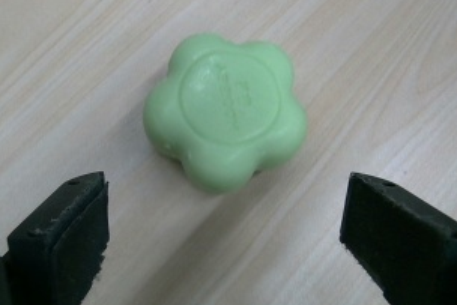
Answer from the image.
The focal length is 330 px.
Prompt: Hey, how wide's the soap?
Response: Looks like 58 millimetres.

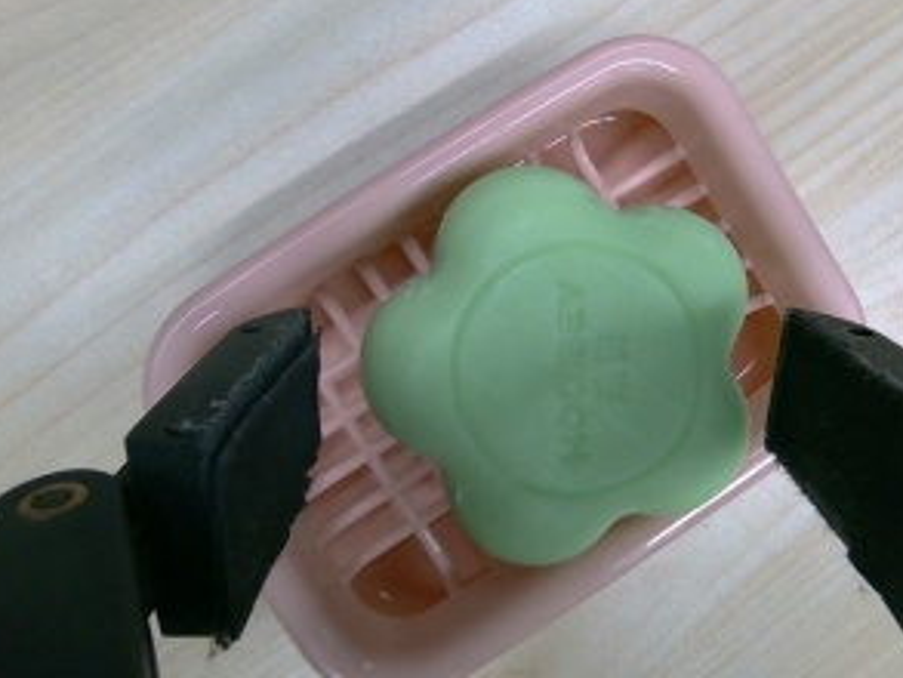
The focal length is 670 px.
Prompt: Hey, how wide's the green flower-shaped soap?
Response: Looks like 59 millimetres.

